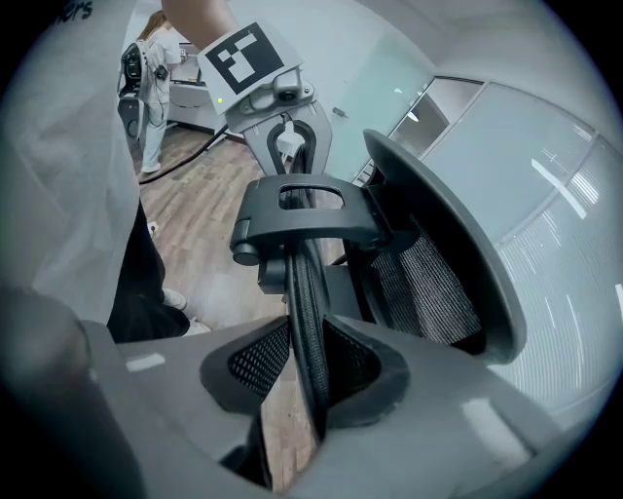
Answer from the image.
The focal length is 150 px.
camera range to the point at column 251, row 166 (m) = 1.95
which farther the point at column 357, row 117 vs the point at column 208, row 192 = point at column 357, row 117
the point at column 248, row 317 depth estimate (m) = 0.99
the point at column 238, row 193 observed depth (m) = 1.56
the point at column 217, row 227 vs the point at column 341, row 164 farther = point at column 341, row 164
